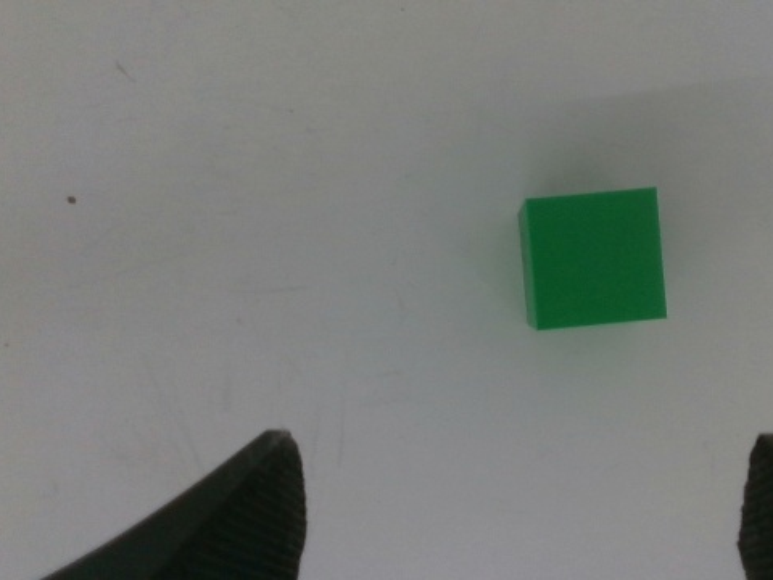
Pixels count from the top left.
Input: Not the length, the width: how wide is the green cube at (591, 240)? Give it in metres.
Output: 0.050 metres.
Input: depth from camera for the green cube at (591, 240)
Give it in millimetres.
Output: 267 millimetres.
